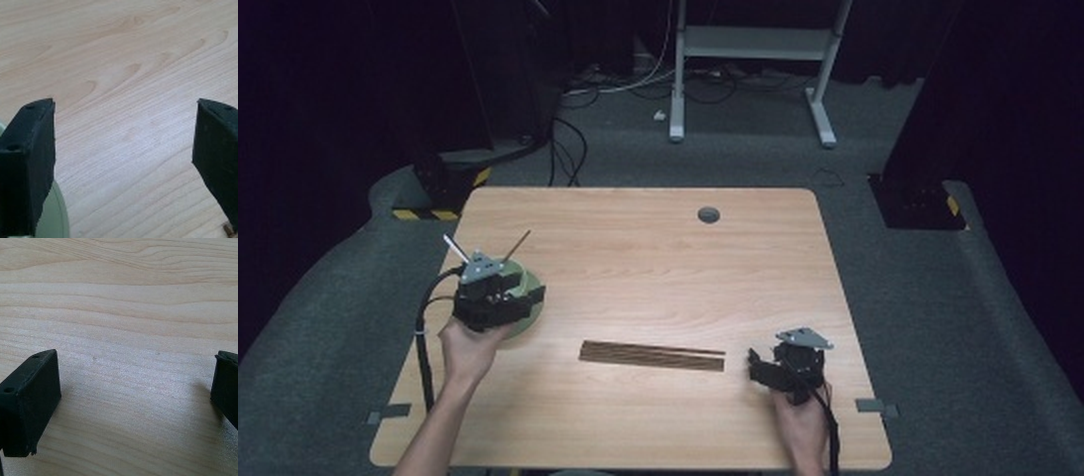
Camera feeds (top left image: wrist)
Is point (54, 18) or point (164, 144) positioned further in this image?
point (54, 18)

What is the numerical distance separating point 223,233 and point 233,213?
147 mm

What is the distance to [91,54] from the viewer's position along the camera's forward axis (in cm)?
29.7

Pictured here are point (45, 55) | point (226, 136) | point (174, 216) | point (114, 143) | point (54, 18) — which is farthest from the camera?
point (54, 18)

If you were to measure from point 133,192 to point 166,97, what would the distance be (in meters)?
0.097

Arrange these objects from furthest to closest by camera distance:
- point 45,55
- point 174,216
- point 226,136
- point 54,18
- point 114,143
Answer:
point 54,18 → point 45,55 → point 114,143 → point 174,216 → point 226,136

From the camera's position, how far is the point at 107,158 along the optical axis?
0.235 m

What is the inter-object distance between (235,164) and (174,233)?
5.71 inches

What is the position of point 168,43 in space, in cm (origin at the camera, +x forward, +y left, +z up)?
(31.7, -5.1, 8.0)

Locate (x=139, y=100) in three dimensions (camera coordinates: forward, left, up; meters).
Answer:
(0.271, -0.017, 0.017)

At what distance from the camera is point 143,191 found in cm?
22.4

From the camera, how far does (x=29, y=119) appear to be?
0.086 m

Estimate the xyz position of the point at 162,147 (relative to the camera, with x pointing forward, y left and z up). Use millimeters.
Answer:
(247, -35, -22)

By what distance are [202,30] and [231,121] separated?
27.3cm

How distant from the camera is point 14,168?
0.234 feet

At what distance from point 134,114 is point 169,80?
2.11 inches

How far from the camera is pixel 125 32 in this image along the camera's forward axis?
1.053 ft

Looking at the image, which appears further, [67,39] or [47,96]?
[67,39]

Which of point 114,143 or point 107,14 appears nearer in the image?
point 114,143

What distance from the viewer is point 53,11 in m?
0.329

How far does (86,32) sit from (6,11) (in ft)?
0.312

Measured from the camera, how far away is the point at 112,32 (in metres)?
0.319

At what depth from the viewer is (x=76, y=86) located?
27.2 cm
